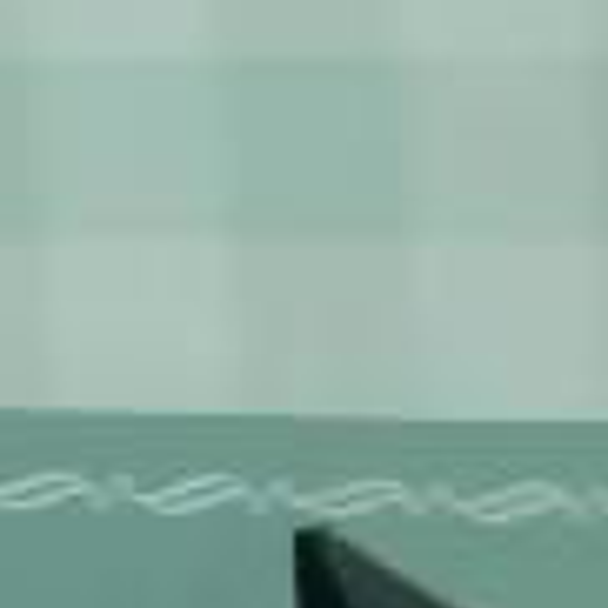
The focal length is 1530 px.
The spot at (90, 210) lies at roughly 34.0 cm from the camera.
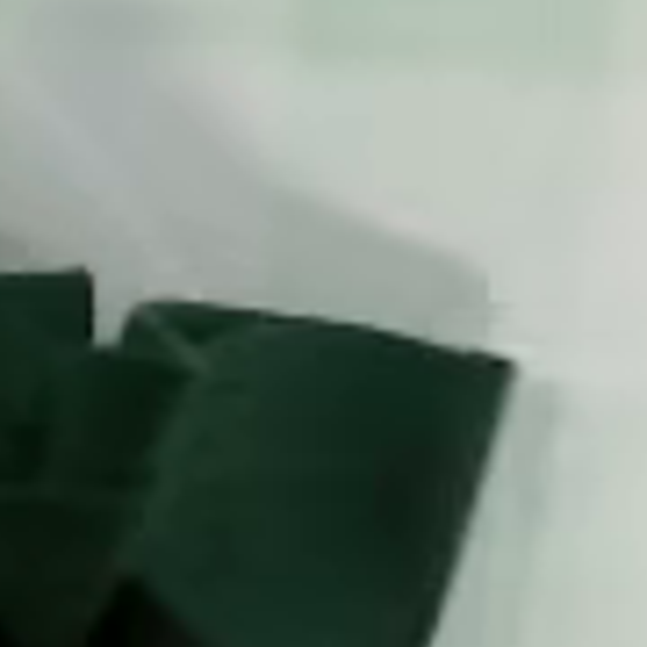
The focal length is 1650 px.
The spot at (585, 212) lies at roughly 22.2 cm from the camera.
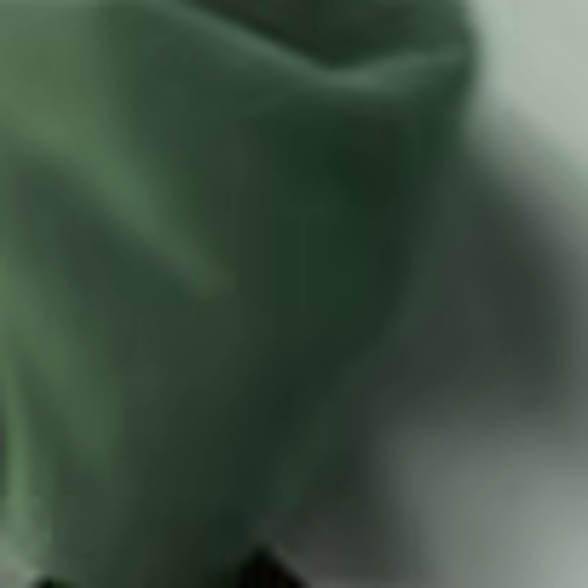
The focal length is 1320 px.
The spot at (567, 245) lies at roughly 17.2 cm from the camera.
